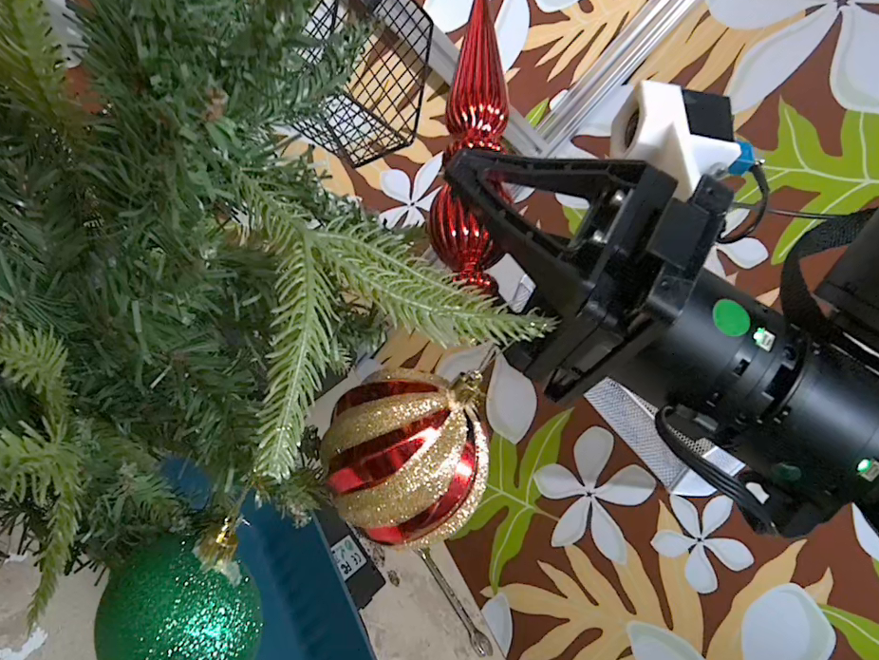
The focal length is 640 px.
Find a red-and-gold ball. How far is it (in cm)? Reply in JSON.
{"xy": [408, 435], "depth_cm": 23.7}
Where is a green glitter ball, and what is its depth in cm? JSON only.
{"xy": [206, 632], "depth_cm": 21.4}
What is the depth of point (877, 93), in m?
0.644
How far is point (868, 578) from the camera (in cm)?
60.1
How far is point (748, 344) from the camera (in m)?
0.244
